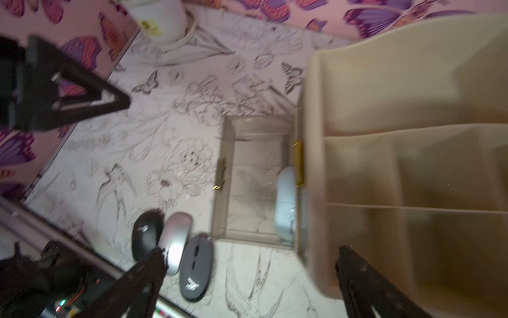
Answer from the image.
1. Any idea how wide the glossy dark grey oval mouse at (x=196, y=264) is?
around 6.2 centimeters
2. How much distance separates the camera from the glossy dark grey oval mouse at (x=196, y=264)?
around 34.5 centimeters
